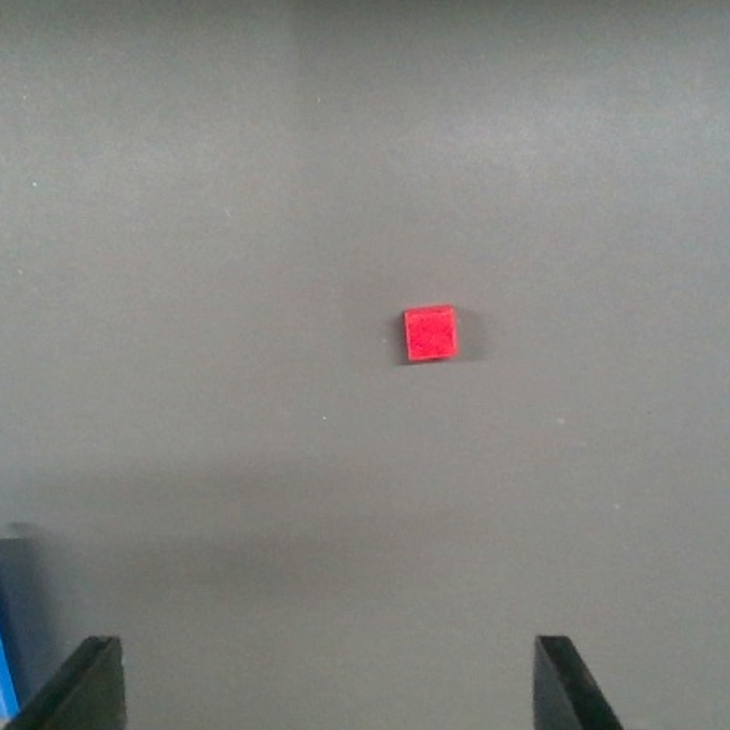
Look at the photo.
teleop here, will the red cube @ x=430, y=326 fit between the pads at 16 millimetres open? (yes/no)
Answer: No.
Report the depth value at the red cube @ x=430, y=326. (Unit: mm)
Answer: Approx. 526 millimetres.
